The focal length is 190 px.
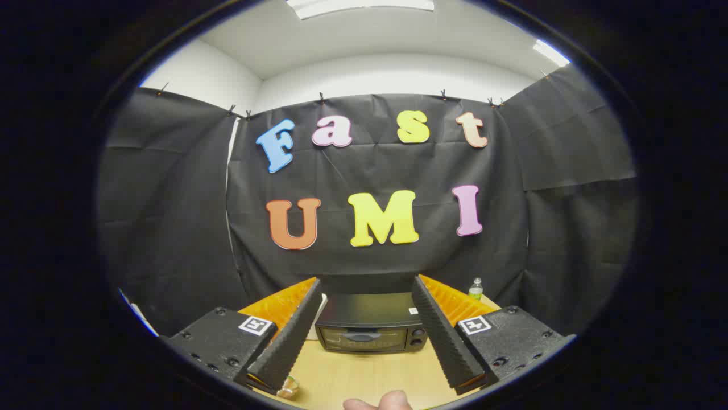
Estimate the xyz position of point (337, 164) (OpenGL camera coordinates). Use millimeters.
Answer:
(-172, 308, -998)

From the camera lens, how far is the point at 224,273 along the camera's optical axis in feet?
2.576

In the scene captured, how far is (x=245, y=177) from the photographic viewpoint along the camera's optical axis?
0.964 metres

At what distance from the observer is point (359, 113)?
104.0 cm

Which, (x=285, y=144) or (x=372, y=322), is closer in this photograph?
(x=372, y=322)

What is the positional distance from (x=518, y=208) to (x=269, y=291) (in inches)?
64.80

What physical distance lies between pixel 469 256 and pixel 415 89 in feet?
4.577

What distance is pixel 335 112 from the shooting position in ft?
3.457

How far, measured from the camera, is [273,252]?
0.925m

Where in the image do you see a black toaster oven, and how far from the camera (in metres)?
(368,324), 0.432 metres

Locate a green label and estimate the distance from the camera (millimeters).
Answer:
[476, 289], 583 millimeters

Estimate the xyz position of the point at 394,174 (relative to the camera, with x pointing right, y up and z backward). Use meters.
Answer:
(0.144, 0.237, -0.988)

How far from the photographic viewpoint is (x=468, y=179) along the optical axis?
0.953 m

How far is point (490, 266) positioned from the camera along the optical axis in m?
0.880

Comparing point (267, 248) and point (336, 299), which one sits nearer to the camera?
point (336, 299)

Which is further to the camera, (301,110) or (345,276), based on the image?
(301,110)

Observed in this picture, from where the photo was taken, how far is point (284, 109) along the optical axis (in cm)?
105.1

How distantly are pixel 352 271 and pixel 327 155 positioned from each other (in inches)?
29.27

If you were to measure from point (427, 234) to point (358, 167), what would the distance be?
0.552m

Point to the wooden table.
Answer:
[364, 373]
